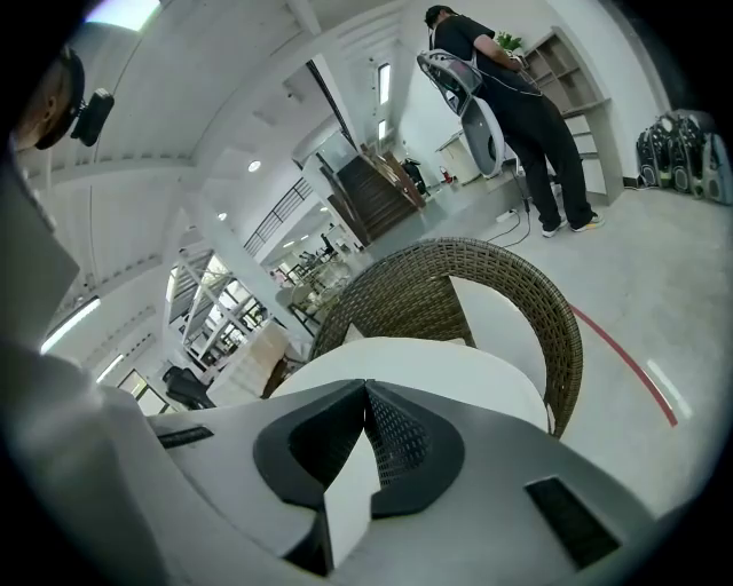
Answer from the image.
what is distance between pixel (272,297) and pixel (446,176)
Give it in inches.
160.4 in
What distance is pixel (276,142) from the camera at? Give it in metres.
4.292 m
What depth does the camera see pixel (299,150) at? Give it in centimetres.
479.6 cm
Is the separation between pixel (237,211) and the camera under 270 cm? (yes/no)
no
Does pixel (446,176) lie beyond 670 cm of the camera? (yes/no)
no
